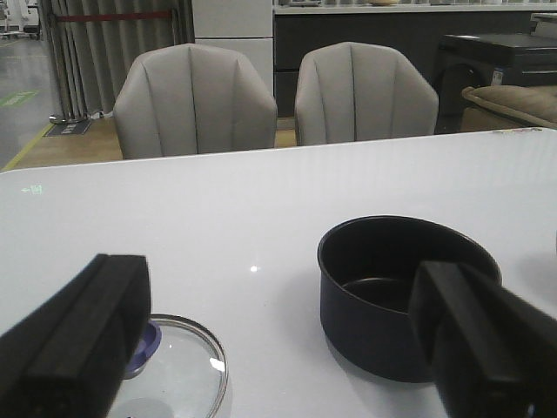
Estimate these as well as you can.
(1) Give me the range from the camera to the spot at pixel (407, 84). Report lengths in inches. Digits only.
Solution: 55.0
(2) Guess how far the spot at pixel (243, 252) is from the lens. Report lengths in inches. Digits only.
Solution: 23.0
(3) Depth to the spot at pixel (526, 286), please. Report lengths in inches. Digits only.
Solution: 20.3
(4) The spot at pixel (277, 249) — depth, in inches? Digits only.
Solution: 23.3
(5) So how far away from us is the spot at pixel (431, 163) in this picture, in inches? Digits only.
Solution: 34.8
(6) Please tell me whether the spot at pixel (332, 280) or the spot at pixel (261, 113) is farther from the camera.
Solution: spot at pixel (261, 113)
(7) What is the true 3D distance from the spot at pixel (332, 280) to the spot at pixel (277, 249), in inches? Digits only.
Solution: 8.3
